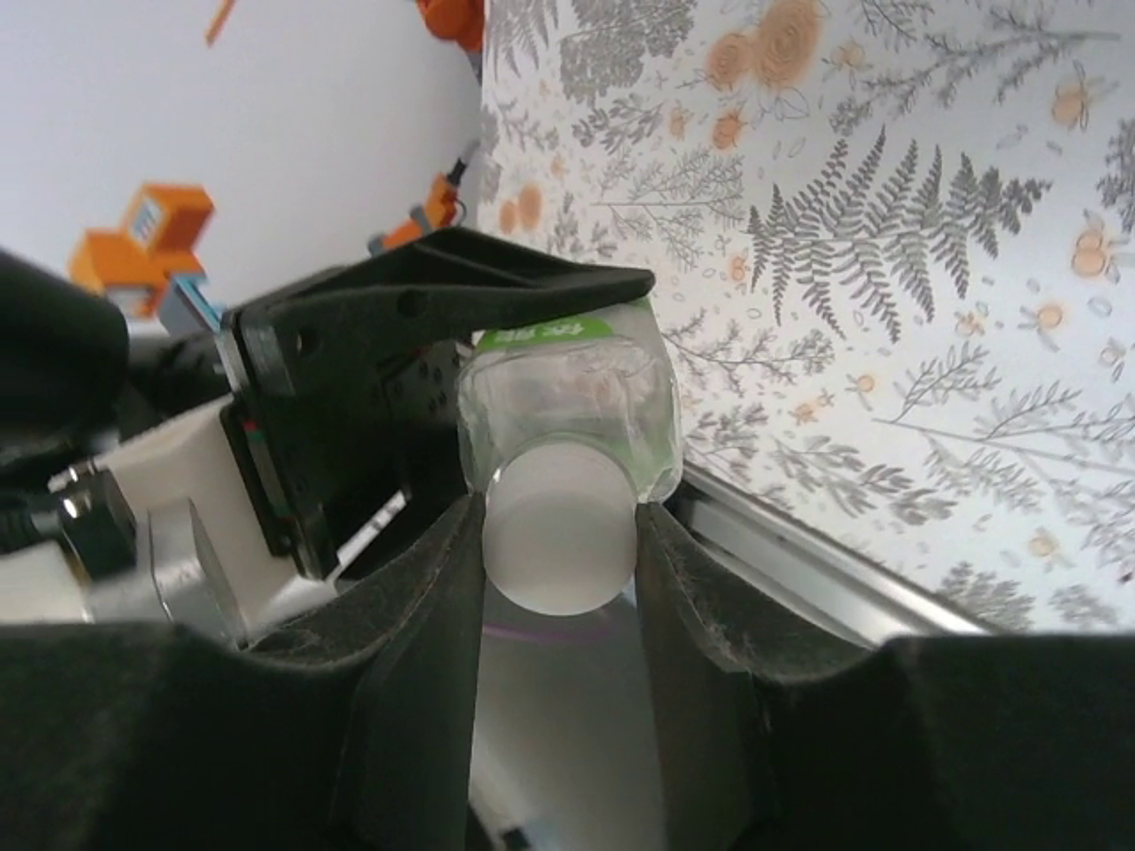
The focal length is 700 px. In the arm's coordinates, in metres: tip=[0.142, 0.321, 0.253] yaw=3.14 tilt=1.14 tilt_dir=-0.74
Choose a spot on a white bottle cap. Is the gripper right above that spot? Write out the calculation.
White bottle cap: pixel (559, 541)
Spot straight below the gripper: (562, 512)
Error right in the image ≈ 0.008 m
Error up in the image ≈ -0.003 m
Image right, in the arm's axes = (cos(yaw), sin(yaw)) = (cos(3.14), sin(3.14)) = (-1.000, 0.002)
Image up, in the arm's axes = (-sin(yaw), cos(yaw)) = (-0.002, -1.000)
Move = error right × image right + error up × image up = 0.008 × (-1.000, 0.002) + (-0.003) × (-0.002, -1.000) = (-0.008, 0.003) m
Target = tip + move = (0.142, 0.321) + (-0.008, 0.003) = (0.134, 0.324) m
Length of the move = √((-0.008)² + 0.003²) = 0.009 m
Lined up (within 0.02 m)? 0.009 < 0.02, so yes
